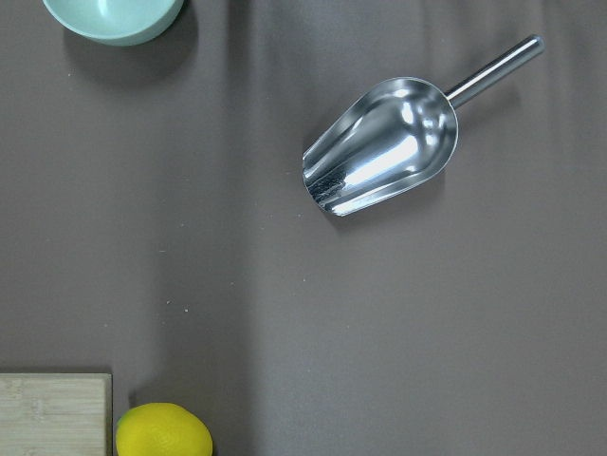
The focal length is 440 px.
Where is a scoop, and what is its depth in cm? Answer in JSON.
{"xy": [393, 142], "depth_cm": 40.8}
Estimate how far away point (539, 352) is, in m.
0.422
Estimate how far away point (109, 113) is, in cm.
43.7
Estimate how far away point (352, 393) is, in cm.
42.1
